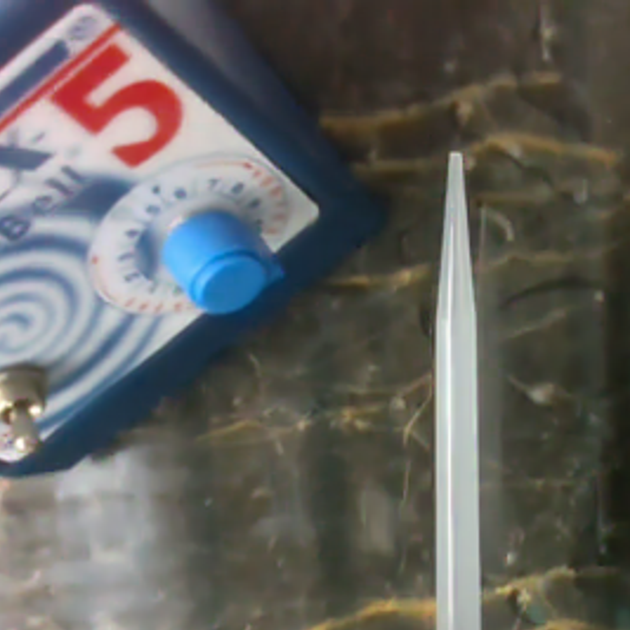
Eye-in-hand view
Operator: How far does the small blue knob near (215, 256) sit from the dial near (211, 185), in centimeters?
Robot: 1.7 centimetres
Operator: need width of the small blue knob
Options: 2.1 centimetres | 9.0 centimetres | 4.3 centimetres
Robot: 2.1 centimetres
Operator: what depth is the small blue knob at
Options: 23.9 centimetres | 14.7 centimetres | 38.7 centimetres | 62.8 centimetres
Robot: 23.9 centimetres
